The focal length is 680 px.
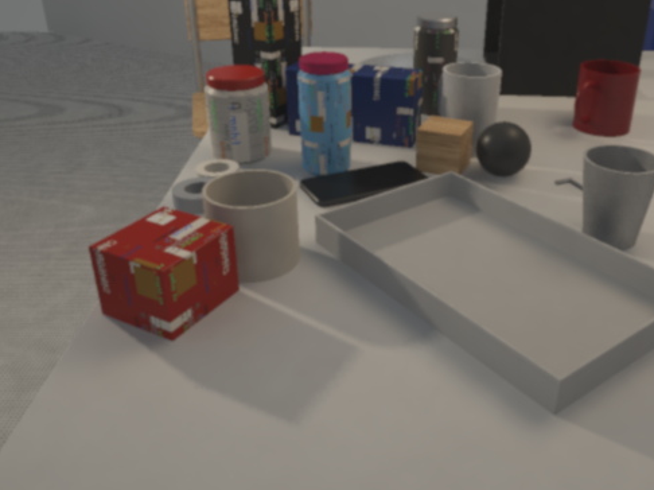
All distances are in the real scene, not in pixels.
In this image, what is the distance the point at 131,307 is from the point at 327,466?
0.228 metres

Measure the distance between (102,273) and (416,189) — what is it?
346 millimetres

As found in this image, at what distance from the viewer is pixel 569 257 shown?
26.03 inches

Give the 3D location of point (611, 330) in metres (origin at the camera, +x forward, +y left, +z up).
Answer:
(0.557, -0.240, -0.072)

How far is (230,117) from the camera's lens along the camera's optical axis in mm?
858

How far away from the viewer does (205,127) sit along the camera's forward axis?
208.3 cm

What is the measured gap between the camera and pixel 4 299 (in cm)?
213.5

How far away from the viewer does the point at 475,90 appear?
85.3cm

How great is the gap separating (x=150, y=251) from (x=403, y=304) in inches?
8.65

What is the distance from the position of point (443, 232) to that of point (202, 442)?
0.348m

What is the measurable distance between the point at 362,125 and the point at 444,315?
1.473ft

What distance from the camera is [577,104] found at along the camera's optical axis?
926mm

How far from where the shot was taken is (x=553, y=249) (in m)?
0.676

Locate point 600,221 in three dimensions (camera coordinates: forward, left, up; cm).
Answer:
(66.4, -27.7, 2.4)

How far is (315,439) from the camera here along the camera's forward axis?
0.472 meters

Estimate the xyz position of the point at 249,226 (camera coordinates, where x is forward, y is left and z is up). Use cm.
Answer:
(61.7, 6.8, 1.7)

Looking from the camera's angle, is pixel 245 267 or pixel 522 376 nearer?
pixel 522 376

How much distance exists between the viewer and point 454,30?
99.3 centimetres

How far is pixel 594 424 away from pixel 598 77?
0.615m
